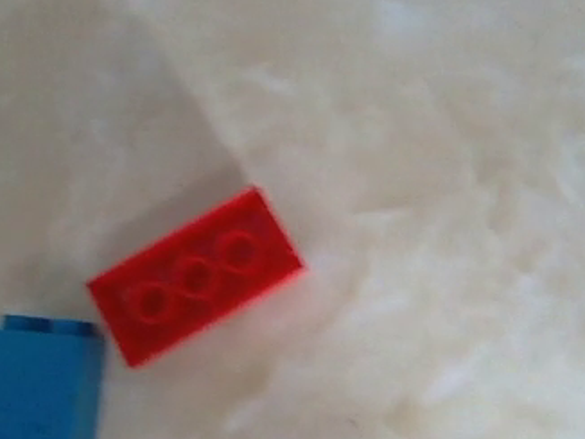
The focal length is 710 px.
Which way, right or left, would the blue lego at pixel (34, 413) travel in the picture if someone kicked it straight at the red lego at pixel (227, 257)?
=> right
If the blue lego at pixel (34, 413) stays put and the red lego at pixel (227, 257) is nudged sideways toward it, is the red lego at pixel (227, 257) nudged left or right?
=> left
Does a band rising from the image's bottom edge touch the red lego at pixel (227, 257) before it touches the blue lego at pixel (34, 413)?
=> no
